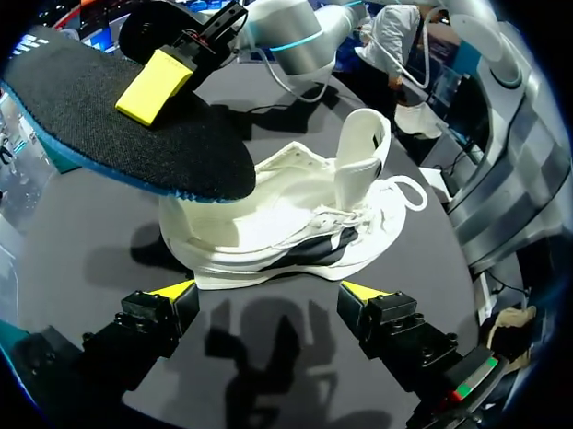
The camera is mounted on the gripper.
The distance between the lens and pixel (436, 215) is 12.4 in.
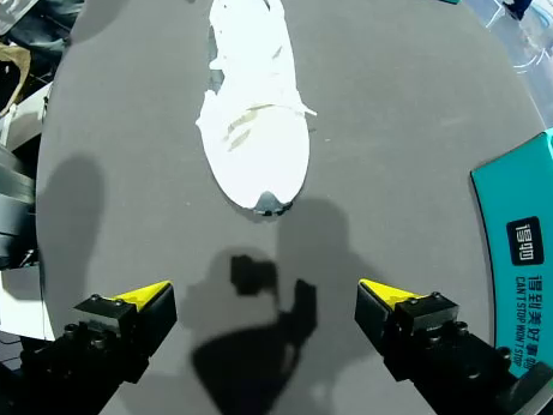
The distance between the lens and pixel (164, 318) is 3.7 in.
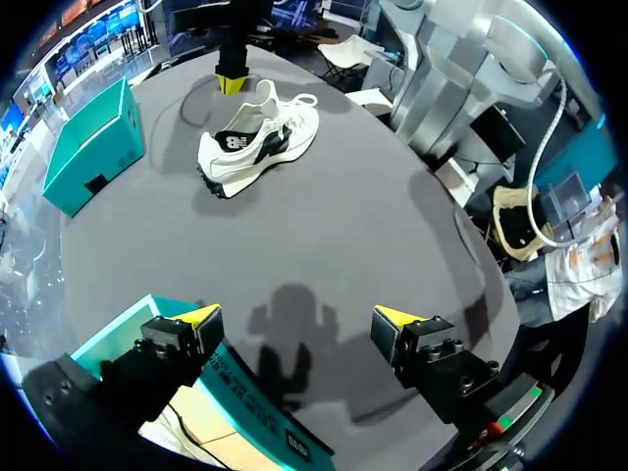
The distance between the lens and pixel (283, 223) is 14.2 in.
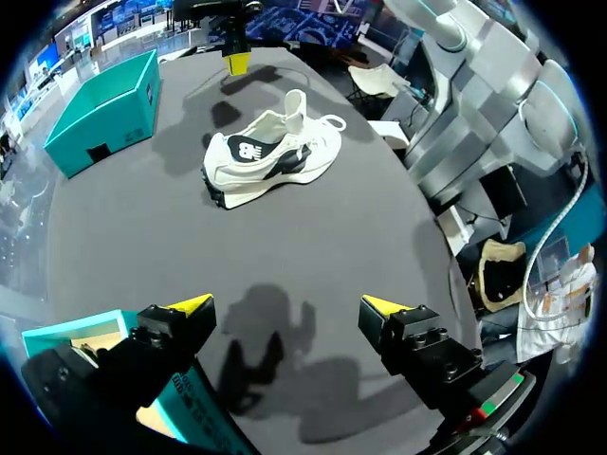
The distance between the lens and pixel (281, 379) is 9.3 in.
